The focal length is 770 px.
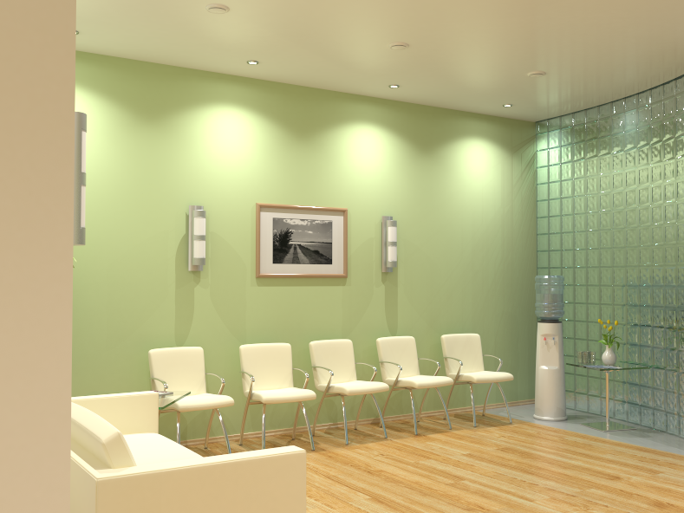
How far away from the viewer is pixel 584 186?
27.7 feet

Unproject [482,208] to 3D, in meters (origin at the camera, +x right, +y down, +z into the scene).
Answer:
(1.59, -0.55, 8.67)

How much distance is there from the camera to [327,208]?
7589 mm

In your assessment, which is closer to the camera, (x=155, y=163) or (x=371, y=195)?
(x=155, y=163)

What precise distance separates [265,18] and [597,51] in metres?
2.76

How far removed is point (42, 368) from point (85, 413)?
1113mm

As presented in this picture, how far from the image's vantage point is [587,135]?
8.41 m

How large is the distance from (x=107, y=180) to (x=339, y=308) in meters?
2.53

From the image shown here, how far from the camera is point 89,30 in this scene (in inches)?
232

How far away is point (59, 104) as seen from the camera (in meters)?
2.38

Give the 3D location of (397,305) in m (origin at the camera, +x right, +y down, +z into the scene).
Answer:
(0.58, 0.51, 8.02)

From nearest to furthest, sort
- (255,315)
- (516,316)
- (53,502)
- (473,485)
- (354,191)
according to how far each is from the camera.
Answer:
(53,502)
(473,485)
(255,315)
(354,191)
(516,316)

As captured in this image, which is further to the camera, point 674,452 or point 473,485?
point 674,452

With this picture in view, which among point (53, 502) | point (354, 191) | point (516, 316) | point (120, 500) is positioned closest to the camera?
point (53, 502)

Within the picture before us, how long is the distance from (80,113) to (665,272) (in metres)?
6.05

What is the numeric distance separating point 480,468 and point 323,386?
1.77 metres

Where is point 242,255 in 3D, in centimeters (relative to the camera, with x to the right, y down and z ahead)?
(-92, -1, 713)

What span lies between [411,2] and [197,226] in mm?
2758

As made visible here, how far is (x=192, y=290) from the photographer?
6.87m

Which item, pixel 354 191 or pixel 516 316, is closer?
pixel 354 191

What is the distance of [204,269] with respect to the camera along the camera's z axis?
273 inches

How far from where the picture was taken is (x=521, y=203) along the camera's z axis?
899cm

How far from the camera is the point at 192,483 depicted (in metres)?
3.01
